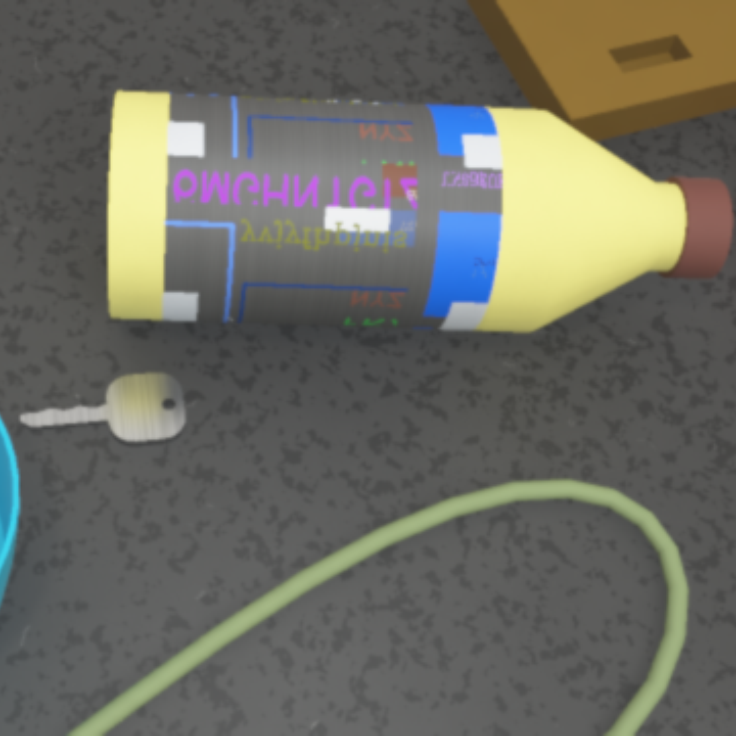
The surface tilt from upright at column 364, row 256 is 32 degrees.
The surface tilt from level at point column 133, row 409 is 0 degrees.
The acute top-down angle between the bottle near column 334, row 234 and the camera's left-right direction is 3 degrees.
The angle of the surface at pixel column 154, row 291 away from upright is 6 degrees.
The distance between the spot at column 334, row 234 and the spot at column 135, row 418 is 3 in.
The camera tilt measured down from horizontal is 57 degrees.
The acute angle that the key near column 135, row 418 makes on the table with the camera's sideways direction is 11 degrees.
